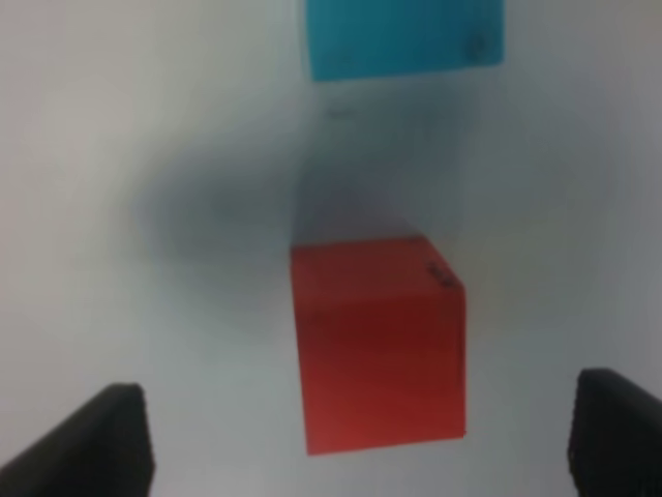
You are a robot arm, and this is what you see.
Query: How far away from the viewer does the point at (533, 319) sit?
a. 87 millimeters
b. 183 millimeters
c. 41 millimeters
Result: b. 183 millimeters
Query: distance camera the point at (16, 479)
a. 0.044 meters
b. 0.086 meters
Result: b. 0.086 meters
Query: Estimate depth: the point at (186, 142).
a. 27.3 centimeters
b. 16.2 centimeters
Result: b. 16.2 centimeters
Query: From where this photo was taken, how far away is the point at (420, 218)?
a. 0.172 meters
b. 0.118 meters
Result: a. 0.172 meters
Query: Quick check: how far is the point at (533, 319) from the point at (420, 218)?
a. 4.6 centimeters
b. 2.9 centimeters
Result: a. 4.6 centimeters
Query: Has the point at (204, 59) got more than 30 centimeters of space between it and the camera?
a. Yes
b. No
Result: b. No
